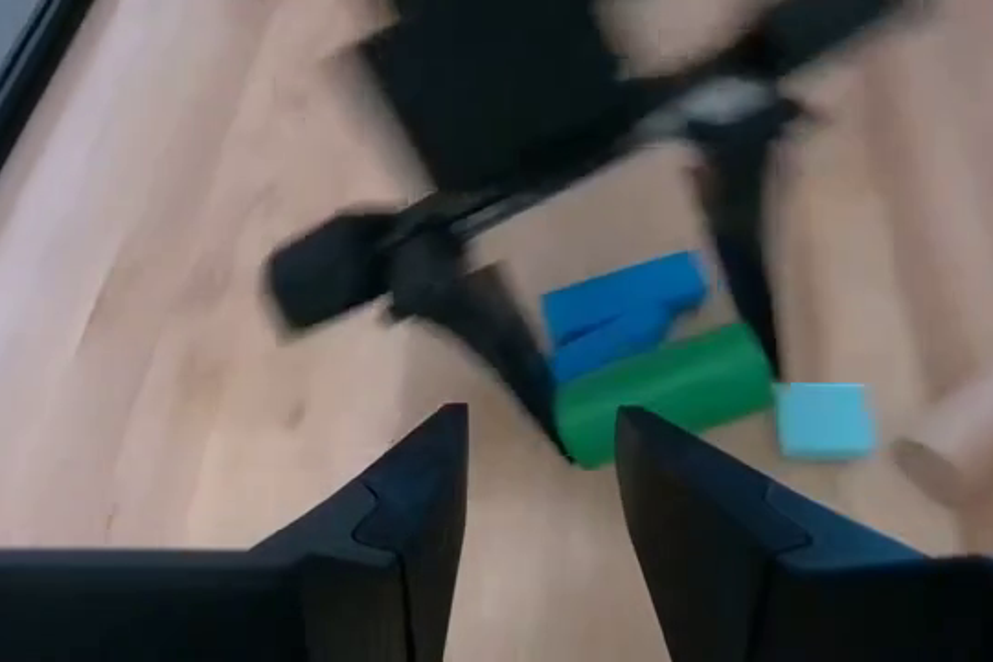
I need the approach-axis distance from the fingertips to the green block. It's 59 millimeters.
I'm aiming for the green block: left or right from here? Easy: right.
